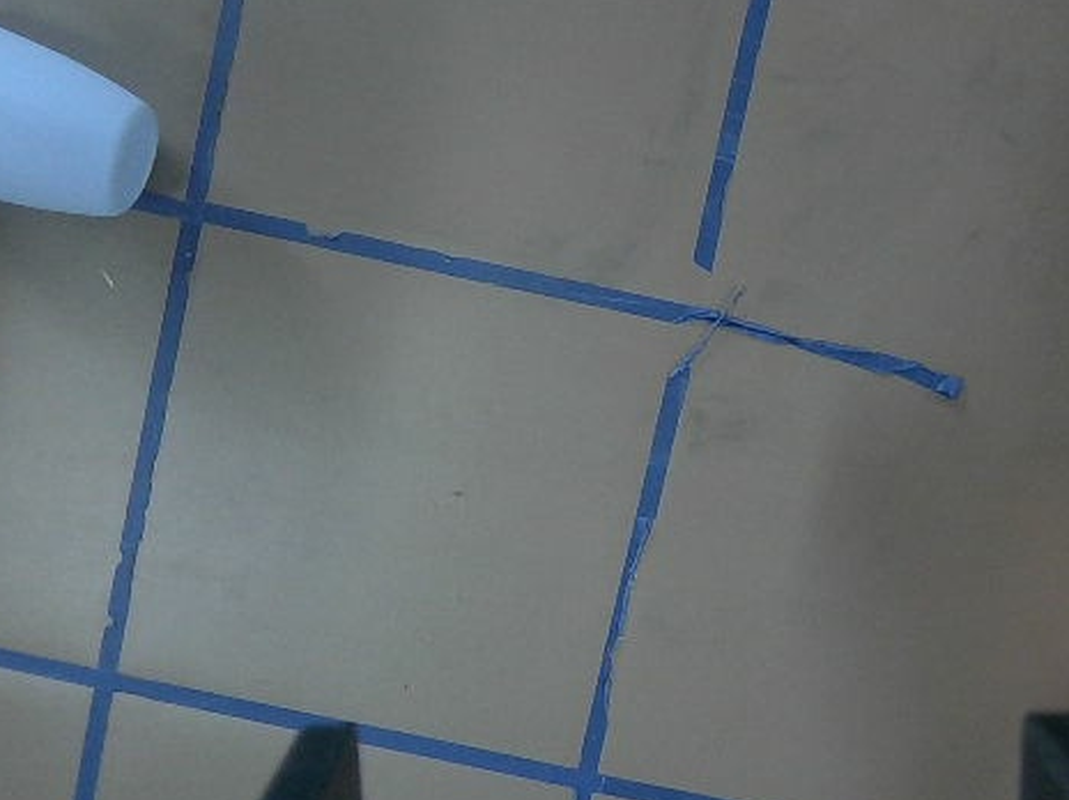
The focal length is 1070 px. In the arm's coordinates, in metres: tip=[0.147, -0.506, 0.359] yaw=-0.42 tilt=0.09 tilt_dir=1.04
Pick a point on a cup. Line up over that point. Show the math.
Cup: at (8, 111)
Going straight down, the gripper lands at: (629, 465)
Gap right in the image ≈ -0.256 m
Gap up in the image ≈ 0.161 m
Image right, in the arm's axes = (cos(yaw), sin(yaw)) = (cos(-0.42), sin(-0.42)) = (0.913, -0.408)
Image up, in the arm's axes = (-sin(yaw), cos(yaw)) = (0.408, 0.913)
Move = gap right × image right + gap up × image up = -0.256 × (0.913, -0.408) + 0.161 × (0.408, 0.913) = (-0.168, 0.251) m
Goal = tip + move = (0.147, -0.506) + (-0.168, 0.251) = (-0.021, -0.255) m
Distance to move = √((-0.168)² + 0.251²) = 0.302 m
Lined up before the move (within 0.02 m)? 0.302 ≥ 0.02, so no
